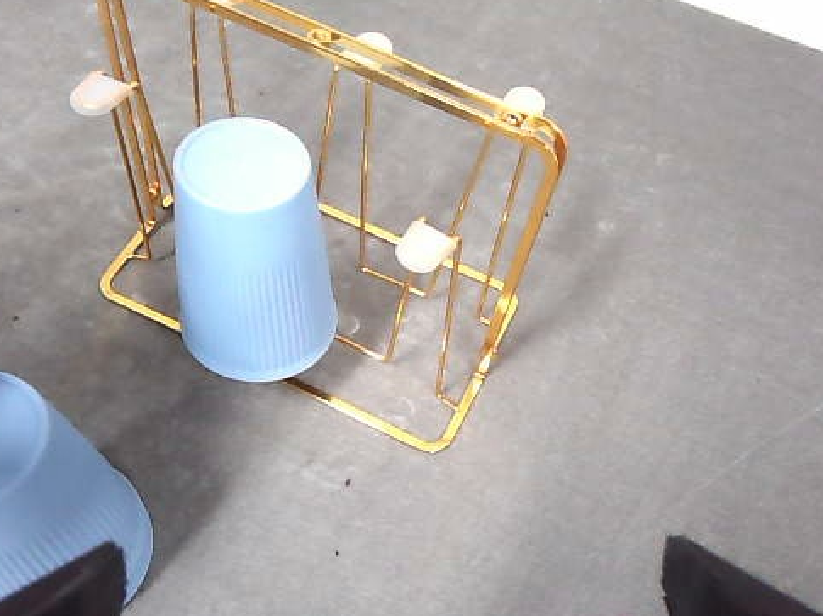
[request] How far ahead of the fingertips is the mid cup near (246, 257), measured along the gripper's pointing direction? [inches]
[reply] 8.5 inches
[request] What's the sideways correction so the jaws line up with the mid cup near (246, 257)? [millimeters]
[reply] Left by 63 millimeters
